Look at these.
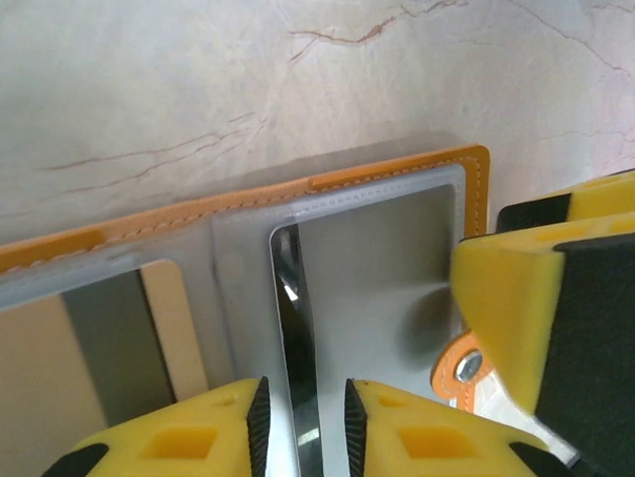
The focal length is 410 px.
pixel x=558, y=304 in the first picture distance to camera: 0.074 metres.
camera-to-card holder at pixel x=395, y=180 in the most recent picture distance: 0.107 metres.
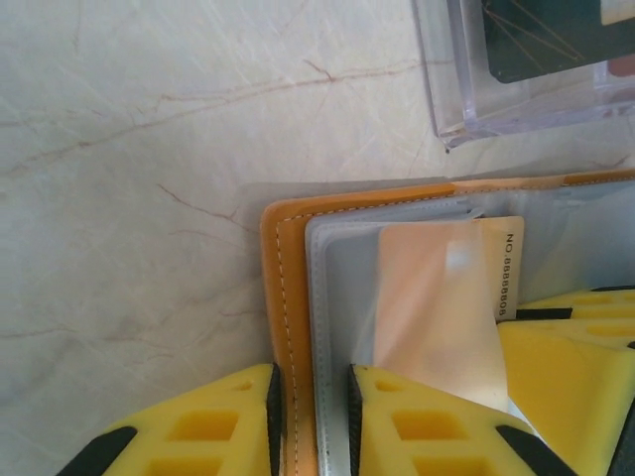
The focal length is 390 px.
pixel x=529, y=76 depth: 0.103 metres.
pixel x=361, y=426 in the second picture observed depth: 0.068 metres.
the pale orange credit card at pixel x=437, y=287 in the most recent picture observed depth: 0.101 metres.
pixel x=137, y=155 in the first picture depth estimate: 0.074 metres.
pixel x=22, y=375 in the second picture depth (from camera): 0.073 metres.
